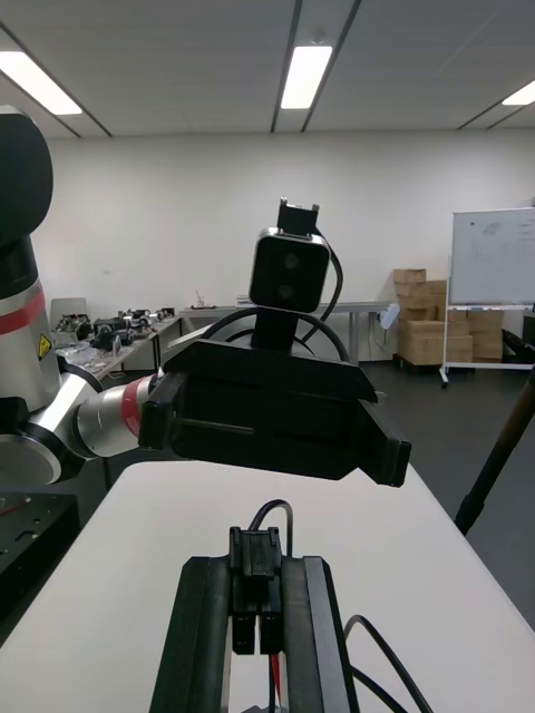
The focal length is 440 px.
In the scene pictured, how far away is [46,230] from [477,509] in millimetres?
5137

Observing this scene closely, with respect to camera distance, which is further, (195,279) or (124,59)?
(195,279)

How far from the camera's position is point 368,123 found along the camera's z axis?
4579mm

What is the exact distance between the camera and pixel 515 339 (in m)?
4.394

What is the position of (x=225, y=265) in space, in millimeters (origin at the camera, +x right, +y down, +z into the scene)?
(-397, -1028, 4900)

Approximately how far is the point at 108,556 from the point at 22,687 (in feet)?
0.837

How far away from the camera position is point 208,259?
16.070ft

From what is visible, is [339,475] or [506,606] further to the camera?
[506,606]

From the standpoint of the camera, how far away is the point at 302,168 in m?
4.759

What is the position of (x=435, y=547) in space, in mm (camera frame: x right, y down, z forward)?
(311, 340, 777)

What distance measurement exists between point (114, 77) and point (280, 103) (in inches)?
58.16

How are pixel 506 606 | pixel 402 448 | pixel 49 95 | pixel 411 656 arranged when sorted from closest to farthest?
pixel 402 448
pixel 411 656
pixel 506 606
pixel 49 95

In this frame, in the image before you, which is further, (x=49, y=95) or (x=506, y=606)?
(x=49, y=95)

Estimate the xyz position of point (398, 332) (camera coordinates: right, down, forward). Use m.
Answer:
(1.488, -0.273, 4.754)

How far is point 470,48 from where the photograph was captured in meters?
3.209

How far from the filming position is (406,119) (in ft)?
14.884

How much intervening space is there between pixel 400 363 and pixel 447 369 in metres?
0.479

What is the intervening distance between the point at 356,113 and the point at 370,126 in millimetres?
398

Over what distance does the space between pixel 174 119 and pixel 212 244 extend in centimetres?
128.8

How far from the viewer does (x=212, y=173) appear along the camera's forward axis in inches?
188.38

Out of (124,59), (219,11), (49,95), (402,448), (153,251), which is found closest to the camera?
(402,448)

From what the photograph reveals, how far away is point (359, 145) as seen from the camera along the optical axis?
4.723 m

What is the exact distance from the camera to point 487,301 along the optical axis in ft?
13.171
